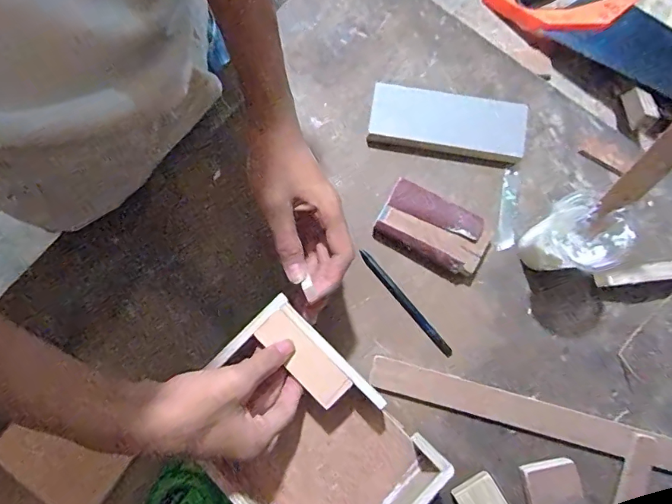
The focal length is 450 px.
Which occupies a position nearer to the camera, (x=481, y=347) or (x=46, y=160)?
(x=46, y=160)

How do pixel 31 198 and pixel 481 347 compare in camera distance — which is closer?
pixel 31 198

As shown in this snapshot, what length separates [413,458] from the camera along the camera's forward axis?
0.405 metres

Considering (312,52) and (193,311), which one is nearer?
(193,311)

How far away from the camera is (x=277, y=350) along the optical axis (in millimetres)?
362

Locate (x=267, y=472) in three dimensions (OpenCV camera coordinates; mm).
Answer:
(-61, 194, 394)

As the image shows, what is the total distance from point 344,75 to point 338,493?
440 mm

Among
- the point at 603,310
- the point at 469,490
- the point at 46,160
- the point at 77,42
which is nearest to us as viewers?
the point at 77,42

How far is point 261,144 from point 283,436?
0.829ft

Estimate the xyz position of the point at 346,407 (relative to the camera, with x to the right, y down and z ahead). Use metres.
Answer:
(0.008, 0.141, 0.410)

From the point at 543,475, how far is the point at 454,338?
0.151 metres

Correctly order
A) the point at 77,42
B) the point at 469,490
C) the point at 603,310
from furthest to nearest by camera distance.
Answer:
1. the point at 603,310
2. the point at 469,490
3. the point at 77,42

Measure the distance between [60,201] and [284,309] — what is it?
0.240 m

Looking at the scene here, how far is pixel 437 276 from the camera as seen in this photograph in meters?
0.490

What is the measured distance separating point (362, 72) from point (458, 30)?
0.129 metres

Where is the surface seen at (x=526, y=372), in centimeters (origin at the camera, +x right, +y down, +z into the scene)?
(19.4, 12.4, 47.8)

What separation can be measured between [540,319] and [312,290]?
0.270m

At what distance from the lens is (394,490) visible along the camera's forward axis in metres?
0.401

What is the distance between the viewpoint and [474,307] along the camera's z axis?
0.491 m

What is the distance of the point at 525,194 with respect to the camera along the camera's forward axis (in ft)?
1.688

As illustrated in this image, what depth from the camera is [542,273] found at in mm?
493

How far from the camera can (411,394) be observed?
18.38 inches

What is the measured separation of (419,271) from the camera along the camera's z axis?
490mm
